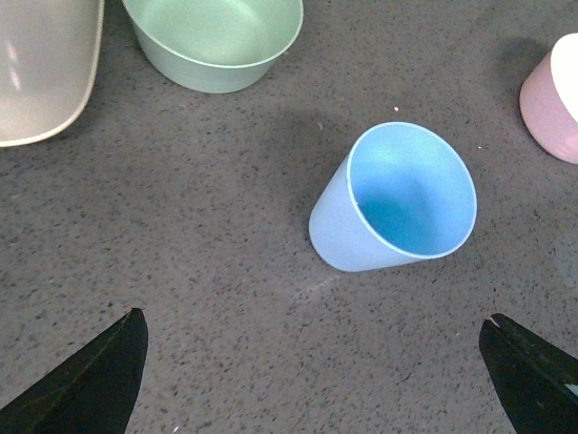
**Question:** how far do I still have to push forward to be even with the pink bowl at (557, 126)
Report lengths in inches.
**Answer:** Looks like 10.7 inches.

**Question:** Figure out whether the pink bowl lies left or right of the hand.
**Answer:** It's right for the pink bowl.

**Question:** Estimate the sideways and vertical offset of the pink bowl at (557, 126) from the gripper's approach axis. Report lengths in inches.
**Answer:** Shift 9.1 inches right and 0.9 inches down.

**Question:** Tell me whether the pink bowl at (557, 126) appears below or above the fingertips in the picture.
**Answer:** The pink bowl at (557, 126) appears above the fingertips in the picture.

